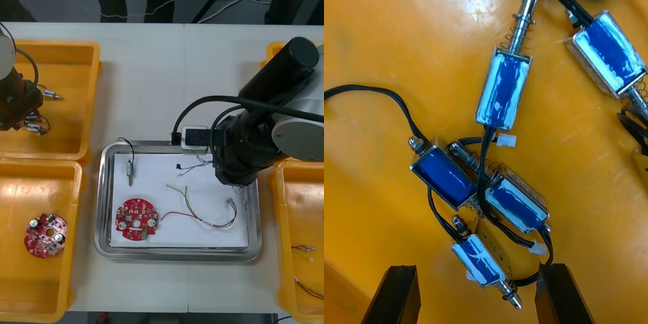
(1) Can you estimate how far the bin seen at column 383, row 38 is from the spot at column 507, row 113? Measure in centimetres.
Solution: 6.2 cm
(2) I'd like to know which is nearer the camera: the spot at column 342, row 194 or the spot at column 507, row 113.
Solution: the spot at column 507, row 113
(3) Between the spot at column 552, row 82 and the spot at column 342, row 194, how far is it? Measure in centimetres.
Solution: 11.6 cm
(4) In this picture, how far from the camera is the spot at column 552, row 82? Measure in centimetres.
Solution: 11.4 cm
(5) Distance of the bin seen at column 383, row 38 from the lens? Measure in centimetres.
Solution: 11.0 cm
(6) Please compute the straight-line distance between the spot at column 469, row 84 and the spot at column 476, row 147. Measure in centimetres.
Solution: 2.9 cm
